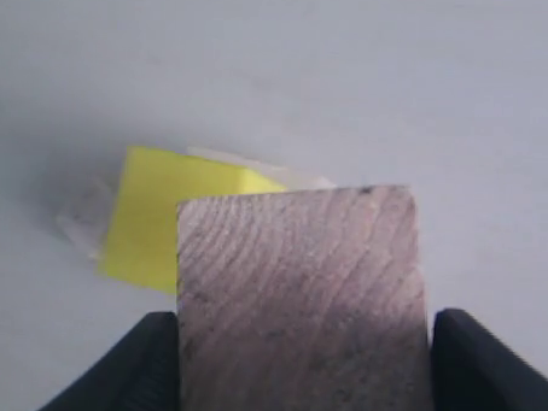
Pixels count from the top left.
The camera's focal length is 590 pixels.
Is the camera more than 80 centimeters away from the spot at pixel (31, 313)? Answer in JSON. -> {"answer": false}
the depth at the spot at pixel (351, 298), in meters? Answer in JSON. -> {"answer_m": 0.109}
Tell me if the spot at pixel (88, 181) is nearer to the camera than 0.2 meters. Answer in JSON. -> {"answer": false}
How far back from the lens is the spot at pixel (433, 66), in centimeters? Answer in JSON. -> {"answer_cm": 35.8}
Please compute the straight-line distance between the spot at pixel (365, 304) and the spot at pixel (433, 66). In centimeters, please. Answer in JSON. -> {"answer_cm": 28.2}
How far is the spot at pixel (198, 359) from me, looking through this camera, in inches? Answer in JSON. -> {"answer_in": 4.4}
